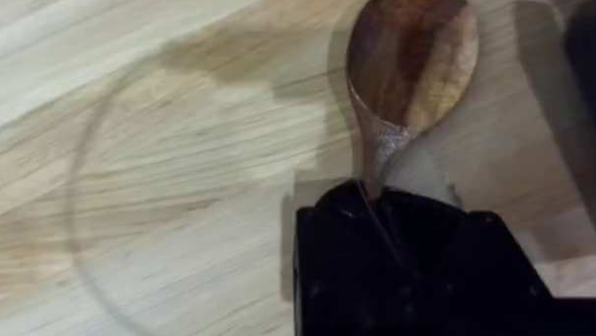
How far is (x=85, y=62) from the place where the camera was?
0.678ft

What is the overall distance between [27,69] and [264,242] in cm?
17.2

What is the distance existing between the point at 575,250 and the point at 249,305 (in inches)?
7.92

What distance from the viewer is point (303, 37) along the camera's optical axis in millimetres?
209

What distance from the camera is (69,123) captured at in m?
0.209

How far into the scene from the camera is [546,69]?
21.4 centimetres

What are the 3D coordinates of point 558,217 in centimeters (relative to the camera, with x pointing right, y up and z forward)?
(15.6, -3.0, 22.0)

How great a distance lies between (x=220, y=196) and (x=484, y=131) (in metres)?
0.161

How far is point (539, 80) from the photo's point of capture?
0.704 ft

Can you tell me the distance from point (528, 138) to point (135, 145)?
232mm

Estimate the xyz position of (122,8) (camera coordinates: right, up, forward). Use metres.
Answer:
(-0.101, 0.092, 0.205)

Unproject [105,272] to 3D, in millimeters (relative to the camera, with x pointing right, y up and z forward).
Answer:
(-117, -63, 215)

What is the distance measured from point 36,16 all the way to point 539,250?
1.076 ft

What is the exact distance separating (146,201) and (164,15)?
0.357 ft

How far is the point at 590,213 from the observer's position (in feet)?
0.724

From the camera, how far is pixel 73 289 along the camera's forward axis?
0.706 ft

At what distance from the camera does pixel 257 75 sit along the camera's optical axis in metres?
0.210

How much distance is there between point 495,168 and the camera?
21.7 cm
